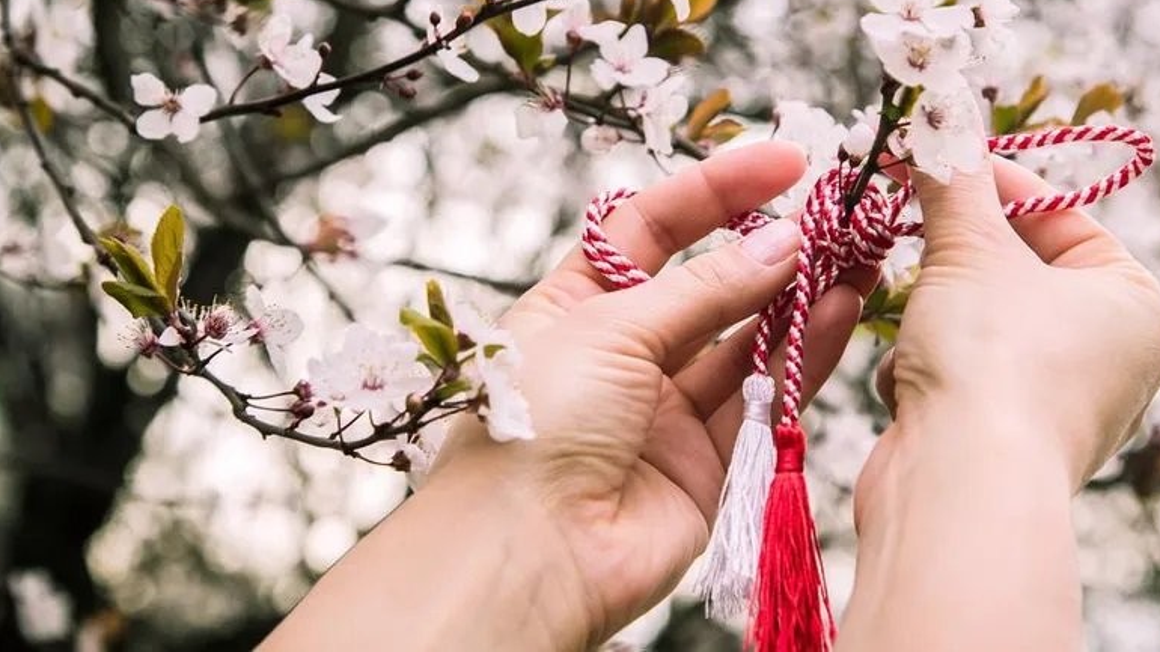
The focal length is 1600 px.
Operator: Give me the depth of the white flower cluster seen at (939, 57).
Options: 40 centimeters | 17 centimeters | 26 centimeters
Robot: 40 centimeters
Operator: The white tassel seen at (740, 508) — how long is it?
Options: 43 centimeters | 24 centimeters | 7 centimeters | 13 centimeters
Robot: 7 centimeters
